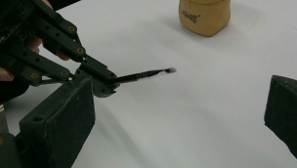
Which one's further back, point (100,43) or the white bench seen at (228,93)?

My answer is point (100,43).

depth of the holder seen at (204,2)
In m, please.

Approximately 0.290 m.

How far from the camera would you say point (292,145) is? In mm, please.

Point (292,145) sits about 80 mm away.

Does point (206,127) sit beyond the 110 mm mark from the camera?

Yep

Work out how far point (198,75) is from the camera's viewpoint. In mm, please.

It's 283 mm away.

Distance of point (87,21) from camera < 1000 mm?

Yep

